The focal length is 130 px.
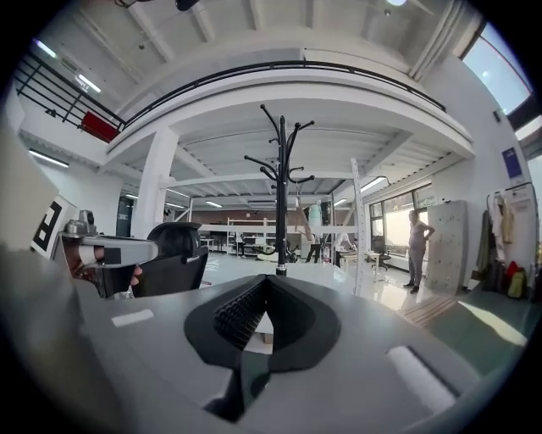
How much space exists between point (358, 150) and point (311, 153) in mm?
912

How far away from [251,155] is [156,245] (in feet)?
7.738

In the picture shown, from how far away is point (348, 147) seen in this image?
1.964m

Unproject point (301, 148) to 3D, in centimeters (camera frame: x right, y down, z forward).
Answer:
(55.3, -115.7, 213.5)

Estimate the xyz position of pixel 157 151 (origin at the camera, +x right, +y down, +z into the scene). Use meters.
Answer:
(-1.289, -0.702, 1.090)

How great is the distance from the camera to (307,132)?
5.652ft

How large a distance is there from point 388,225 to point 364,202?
120.2 centimetres

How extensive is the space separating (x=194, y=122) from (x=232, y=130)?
631 millimetres

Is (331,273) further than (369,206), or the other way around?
(369,206)

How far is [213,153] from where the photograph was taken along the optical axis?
2245 mm

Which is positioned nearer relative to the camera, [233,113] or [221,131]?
[233,113]

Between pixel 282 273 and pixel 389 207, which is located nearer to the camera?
pixel 282 273

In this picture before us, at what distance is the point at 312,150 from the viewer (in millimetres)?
2174

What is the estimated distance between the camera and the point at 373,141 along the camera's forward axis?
5.424ft

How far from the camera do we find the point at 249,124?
1.592 m

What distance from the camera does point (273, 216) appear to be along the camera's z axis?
4.583m

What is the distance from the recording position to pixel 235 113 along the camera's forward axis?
3.695 ft

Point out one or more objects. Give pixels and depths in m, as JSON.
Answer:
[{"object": "rack", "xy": [279, 195], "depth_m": 0.544}]
